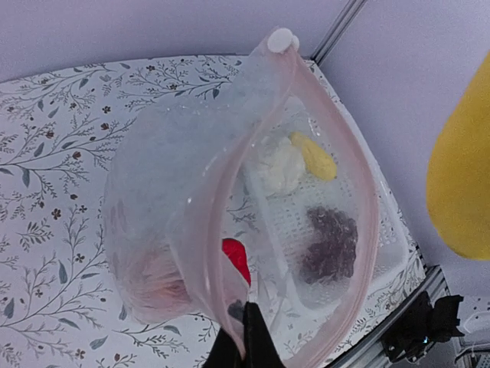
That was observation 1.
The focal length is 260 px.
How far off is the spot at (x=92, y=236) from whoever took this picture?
about 13.2 inches
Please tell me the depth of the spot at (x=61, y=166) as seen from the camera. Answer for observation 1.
about 14.1 inches
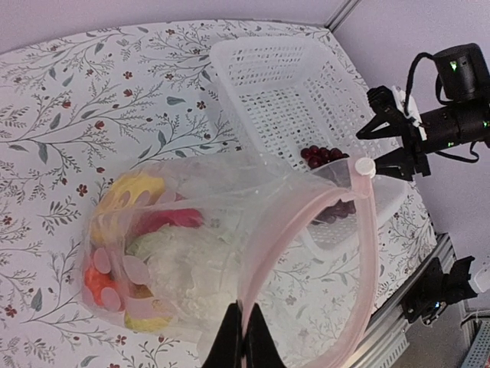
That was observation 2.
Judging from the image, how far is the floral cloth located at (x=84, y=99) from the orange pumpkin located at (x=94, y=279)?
about 11.0 inches
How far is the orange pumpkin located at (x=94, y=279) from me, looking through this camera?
about 9.8 inches
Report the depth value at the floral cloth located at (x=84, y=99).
about 14.0 inches
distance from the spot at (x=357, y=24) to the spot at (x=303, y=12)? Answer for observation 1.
about 6.9 inches
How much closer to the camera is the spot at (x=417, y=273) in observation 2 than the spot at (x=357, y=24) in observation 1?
4.6 inches
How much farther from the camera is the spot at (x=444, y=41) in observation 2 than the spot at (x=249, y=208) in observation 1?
8.3 inches
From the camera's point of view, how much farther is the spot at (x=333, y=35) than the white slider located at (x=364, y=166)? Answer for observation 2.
about 21.3 inches
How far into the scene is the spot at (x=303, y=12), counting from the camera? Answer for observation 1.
about 22.6 inches
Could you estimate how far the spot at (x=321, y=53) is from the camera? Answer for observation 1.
about 29.2 inches
